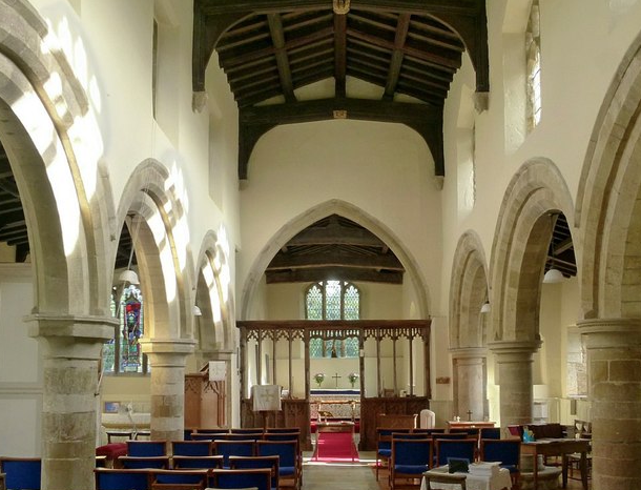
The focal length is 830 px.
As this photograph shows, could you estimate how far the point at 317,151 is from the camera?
56.2ft

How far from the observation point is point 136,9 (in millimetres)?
9064

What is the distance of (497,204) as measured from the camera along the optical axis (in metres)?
11.3

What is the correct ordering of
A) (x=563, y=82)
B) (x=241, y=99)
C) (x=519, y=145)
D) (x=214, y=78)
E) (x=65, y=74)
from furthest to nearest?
(x=241, y=99)
(x=214, y=78)
(x=519, y=145)
(x=563, y=82)
(x=65, y=74)

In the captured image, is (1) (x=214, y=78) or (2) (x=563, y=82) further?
(1) (x=214, y=78)

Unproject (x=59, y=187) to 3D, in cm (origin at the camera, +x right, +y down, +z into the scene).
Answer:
(-215, -47, 688)

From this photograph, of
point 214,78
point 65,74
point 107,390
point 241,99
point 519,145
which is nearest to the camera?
point 65,74

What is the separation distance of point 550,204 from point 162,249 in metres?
4.88

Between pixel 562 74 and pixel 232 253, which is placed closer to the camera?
pixel 562 74

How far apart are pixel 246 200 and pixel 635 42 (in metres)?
11.5

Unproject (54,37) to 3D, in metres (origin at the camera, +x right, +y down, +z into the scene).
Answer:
(-2.06, -1.61, 6.49)

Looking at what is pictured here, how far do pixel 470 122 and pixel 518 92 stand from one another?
3653 mm

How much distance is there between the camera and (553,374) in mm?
18575

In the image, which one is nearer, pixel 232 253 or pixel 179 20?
pixel 179 20

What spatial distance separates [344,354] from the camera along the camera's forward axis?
83.5ft

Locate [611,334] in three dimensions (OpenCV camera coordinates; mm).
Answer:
(2472, 764, 6977)

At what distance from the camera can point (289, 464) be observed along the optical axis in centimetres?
962

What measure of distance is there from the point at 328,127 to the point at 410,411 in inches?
237

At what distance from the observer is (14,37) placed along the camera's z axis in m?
5.79

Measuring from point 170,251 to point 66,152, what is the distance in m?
4.16

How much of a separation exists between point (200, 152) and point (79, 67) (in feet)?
18.5

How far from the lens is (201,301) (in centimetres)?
1447

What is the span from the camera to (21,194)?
22.5 feet
